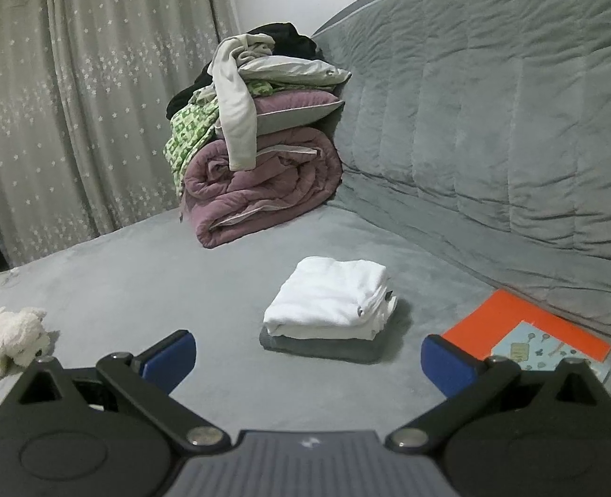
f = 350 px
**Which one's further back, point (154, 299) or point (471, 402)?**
Point (154, 299).

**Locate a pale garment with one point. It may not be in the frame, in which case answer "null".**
(235, 103)

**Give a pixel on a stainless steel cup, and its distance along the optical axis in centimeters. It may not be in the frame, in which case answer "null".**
null

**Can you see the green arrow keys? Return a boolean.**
False

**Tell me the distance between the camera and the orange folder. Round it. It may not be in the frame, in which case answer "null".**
48 centimetres.

